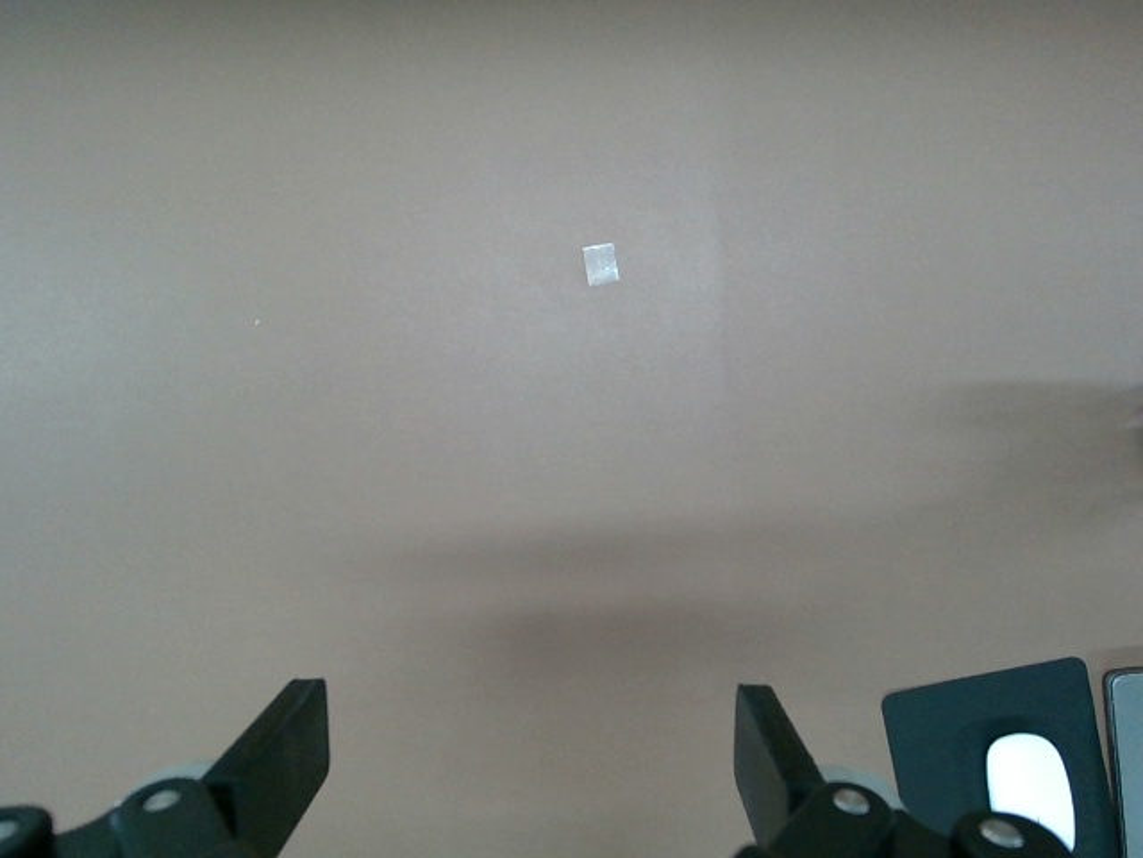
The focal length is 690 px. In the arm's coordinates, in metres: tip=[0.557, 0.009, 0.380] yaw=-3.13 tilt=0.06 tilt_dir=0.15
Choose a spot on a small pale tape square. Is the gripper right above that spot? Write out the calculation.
Small pale tape square: pixel (602, 267)
Going straight down, the gripper lands at: (593, 467)
Error right in the image ~ 0.010 m
Error up in the image ~ 0.156 m
Image right, in the arm's axes = (cos(yaw), sin(yaw)) = (cos(-3.13), sin(-3.13)) = (-1.000, -0.012)
Image up, in the arm's axes = (-sin(yaw), cos(yaw)) = (0.012, -1.000)
Move = error right * image right + error up * image up = 0.010 * (-1.000, -0.012) + 0.156 * (0.012, -1.000) = (-0.008, -0.156) m
New position = tip + move = (0.557, 0.009) + (-0.008, -0.156) = (0.549, -0.147) m
Distance to move = sqrt((-0.008)**2 + (-0.156)**2) = 0.156 m
Lined up (within 0.02 m)? 0.156 >= 0.02, so no
